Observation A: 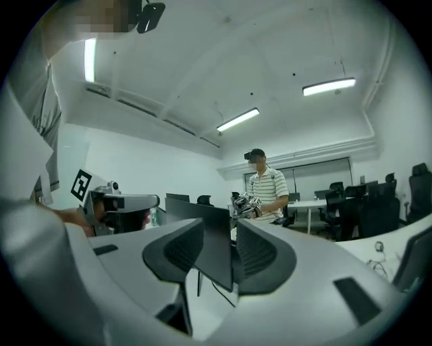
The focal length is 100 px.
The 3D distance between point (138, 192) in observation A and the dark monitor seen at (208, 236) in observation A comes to 2.3m.
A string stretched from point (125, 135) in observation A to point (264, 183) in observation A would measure 3.1m.
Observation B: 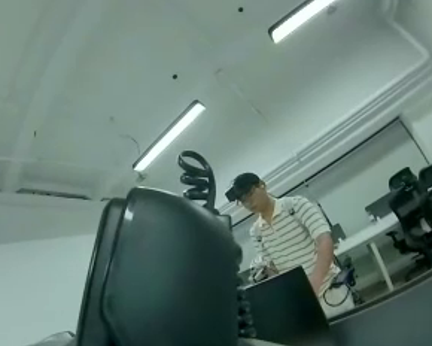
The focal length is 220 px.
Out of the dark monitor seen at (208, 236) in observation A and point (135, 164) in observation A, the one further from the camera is point (135, 164) in observation A.
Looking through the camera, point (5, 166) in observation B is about 2.2m away.
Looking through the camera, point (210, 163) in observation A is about 3.8m away.
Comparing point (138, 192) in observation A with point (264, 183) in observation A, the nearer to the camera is point (264, 183) in observation A.
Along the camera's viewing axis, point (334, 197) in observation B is 3.4m out.
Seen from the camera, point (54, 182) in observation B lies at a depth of 2.9m.
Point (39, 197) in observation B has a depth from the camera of 2.6m.
